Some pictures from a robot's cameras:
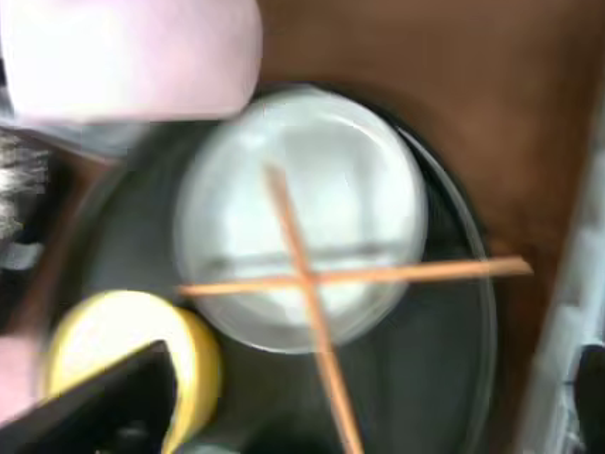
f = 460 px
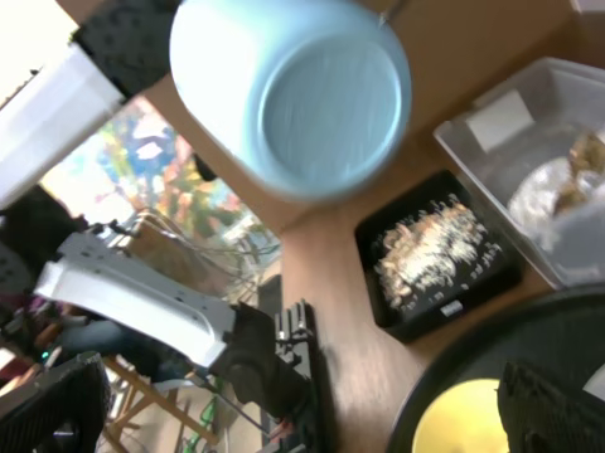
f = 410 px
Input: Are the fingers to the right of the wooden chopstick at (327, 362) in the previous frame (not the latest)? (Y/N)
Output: Y.
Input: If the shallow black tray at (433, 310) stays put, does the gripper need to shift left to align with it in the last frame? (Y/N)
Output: N.
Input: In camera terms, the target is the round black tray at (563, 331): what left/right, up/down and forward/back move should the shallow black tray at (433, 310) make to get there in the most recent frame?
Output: Right: 10.0 cm / down: 0.3 cm / back: 8.7 cm.
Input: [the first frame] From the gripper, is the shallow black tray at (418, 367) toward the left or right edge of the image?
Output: Right.
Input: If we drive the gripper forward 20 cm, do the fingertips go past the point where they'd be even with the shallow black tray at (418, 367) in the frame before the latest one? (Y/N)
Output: Y.
